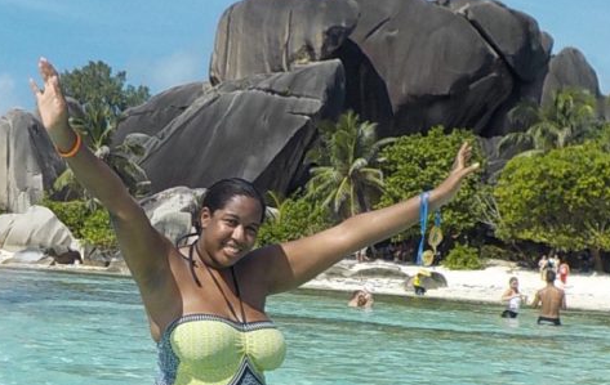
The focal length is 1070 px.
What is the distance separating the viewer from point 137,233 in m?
3.97

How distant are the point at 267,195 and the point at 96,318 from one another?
96.5 feet

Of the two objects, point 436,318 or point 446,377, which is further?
point 436,318

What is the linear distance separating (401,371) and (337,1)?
141ft

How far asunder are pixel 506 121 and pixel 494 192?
14.9m

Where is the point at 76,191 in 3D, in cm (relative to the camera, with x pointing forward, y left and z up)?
(4881, 1056, 7)

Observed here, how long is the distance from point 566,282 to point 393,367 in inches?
884

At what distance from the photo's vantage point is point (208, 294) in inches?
169

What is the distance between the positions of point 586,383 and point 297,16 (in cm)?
4236

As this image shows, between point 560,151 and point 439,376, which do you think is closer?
point 439,376

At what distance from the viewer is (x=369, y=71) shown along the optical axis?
52.9m

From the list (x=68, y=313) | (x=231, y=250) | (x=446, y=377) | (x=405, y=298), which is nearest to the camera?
(x=231, y=250)

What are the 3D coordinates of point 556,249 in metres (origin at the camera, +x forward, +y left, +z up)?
(38.44, -8.72, -2.00)

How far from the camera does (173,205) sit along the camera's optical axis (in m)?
40.1

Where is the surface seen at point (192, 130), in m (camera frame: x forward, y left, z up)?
(47.37, 4.99, 2.76)

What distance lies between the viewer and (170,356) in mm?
4336

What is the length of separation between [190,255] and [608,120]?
57.2m

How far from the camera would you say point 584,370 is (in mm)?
11615

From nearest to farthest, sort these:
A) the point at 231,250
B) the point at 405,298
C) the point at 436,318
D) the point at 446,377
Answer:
the point at 231,250 → the point at 446,377 → the point at 436,318 → the point at 405,298

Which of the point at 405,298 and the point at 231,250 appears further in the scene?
the point at 405,298

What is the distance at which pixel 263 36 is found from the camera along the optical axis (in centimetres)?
5190

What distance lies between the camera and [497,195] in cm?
4003

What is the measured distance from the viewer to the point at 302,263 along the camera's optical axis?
458cm
